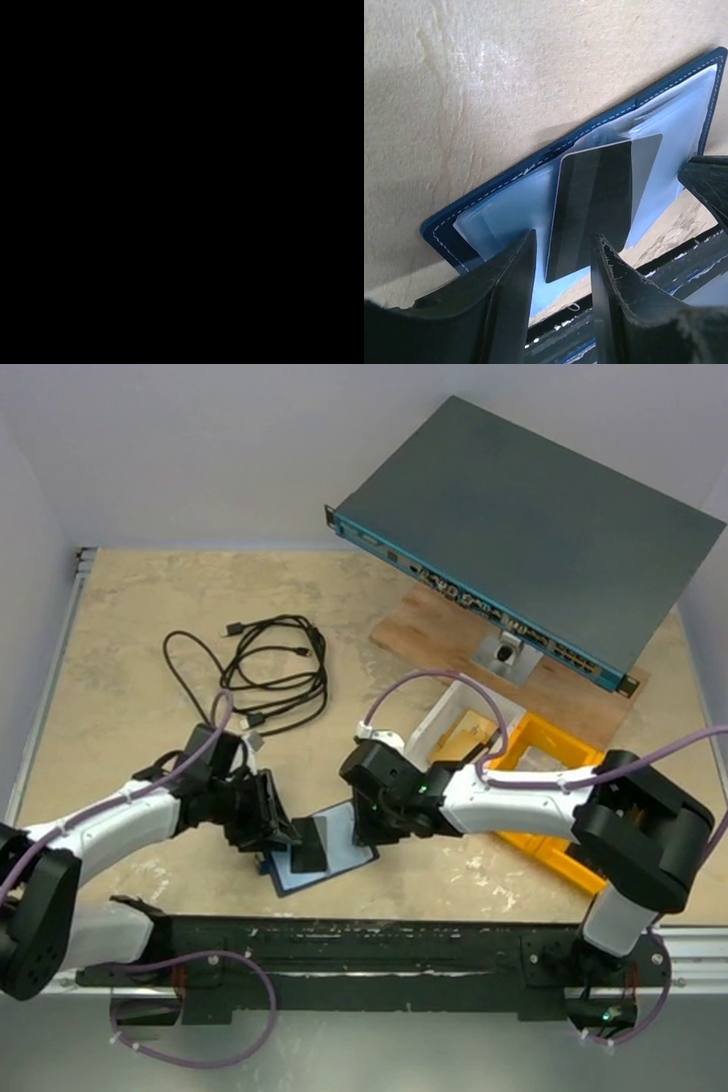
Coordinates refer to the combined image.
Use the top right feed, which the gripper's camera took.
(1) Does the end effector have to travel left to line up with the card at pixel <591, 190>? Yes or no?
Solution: no
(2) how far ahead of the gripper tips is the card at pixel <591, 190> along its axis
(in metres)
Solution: 0.021 metres
